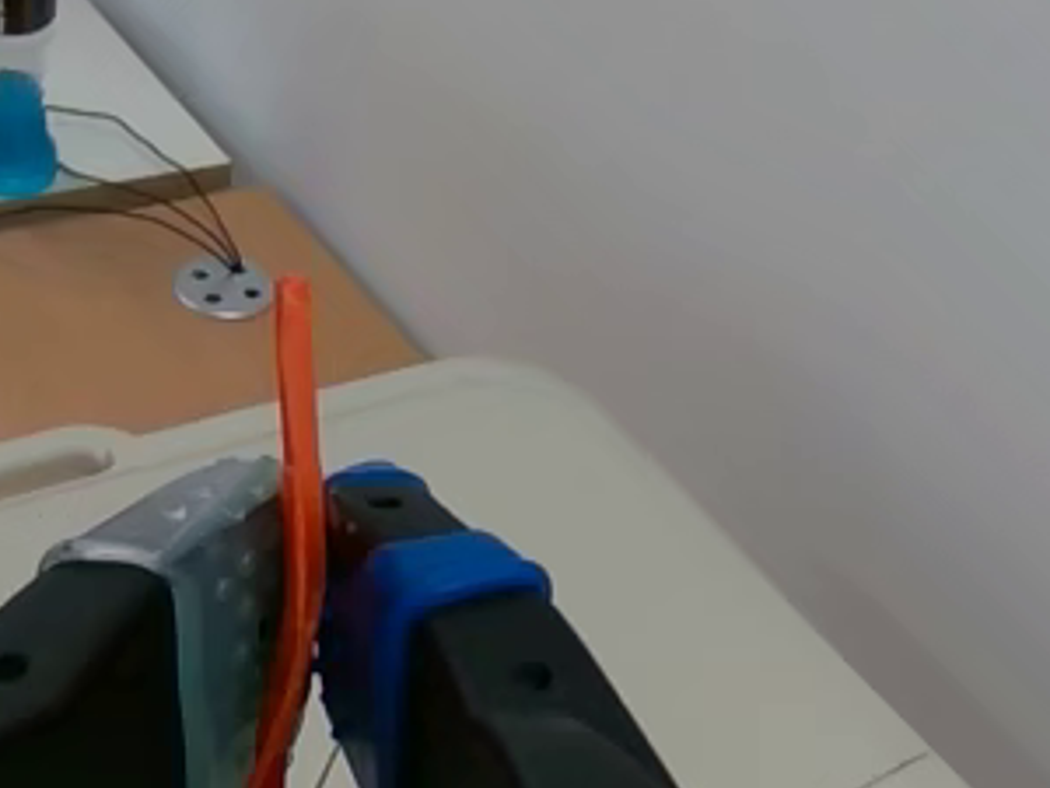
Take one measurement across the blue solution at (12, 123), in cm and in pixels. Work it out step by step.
True size ~ 8.9 cm
Opposite edges: (12, 71), (12, 194)
Size in pixels = 194 - 71 = 123 px
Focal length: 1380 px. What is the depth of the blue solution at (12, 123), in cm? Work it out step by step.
Distance = focal length * true size / size in pixels = 1380 * 8.9 / 123 = 99.9 cm
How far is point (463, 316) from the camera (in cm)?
95.3
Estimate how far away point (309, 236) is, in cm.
107.7
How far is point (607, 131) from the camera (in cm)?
78.4
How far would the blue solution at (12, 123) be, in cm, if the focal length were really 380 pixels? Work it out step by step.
Distance = focal length * true size / size in pixels = 380 * 8.9 / 123 = 27.5 cm
